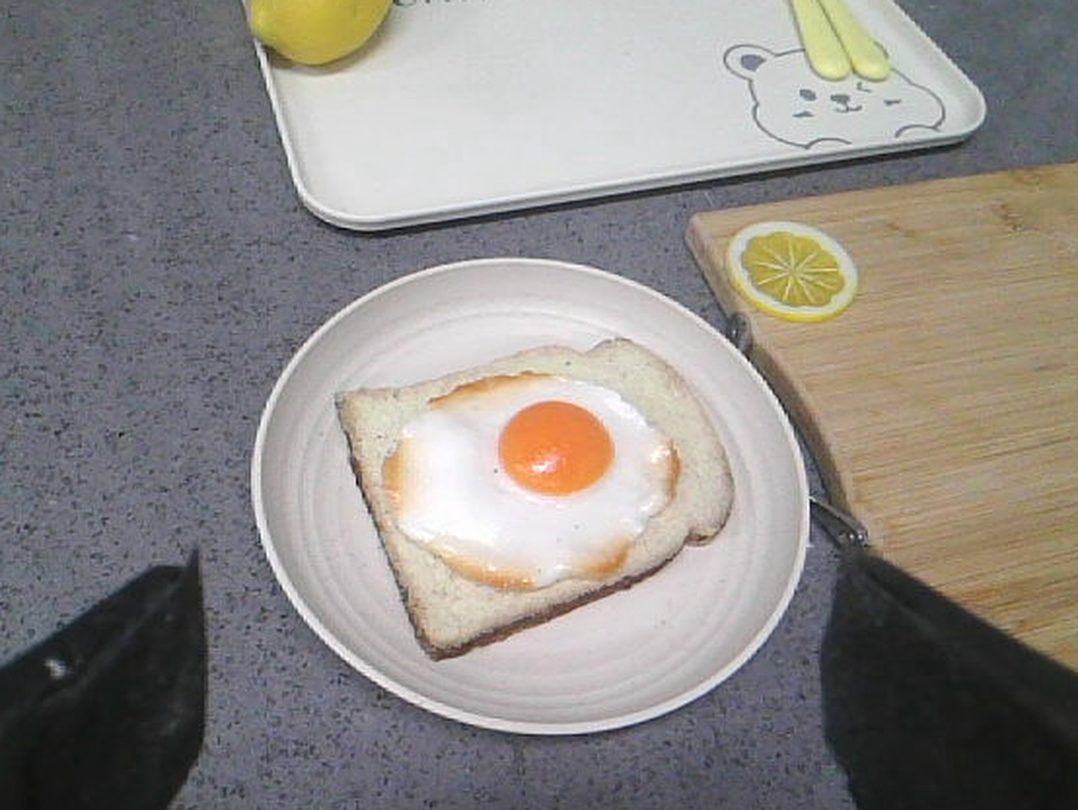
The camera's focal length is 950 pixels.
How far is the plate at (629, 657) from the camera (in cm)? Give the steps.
True size ≈ 19.4 cm
Opposite edges: (253, 496), (806, 496)
Size in the image = 806 - 253 = 553 px
Depth = focal length × true size / size in the image = 950 × 19.4 / 553 = 33.3 cm
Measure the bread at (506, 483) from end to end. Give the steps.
True size ≈ 13.3 cm
Opposite edges: (378, 532), (704, 408)
Size in the image = √((704 - 378)² + (532 - 408)²) = 349 px
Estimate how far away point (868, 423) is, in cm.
38.2
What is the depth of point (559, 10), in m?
0.558
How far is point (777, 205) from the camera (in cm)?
45.7
